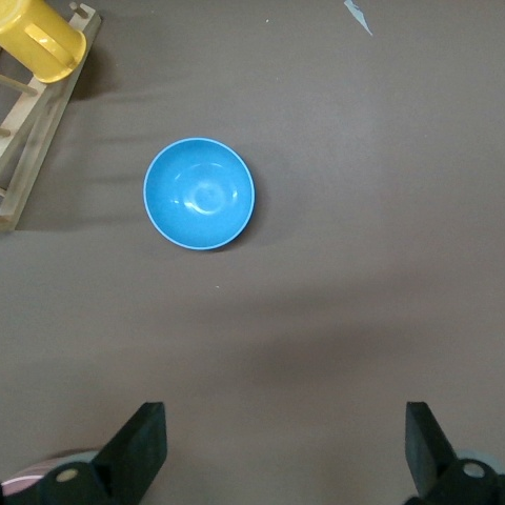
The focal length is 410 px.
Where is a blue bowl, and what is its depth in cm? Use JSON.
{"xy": [198, 186], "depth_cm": 53.2}
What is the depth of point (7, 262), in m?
0.557
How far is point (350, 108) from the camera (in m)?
0.534
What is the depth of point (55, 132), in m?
0.533
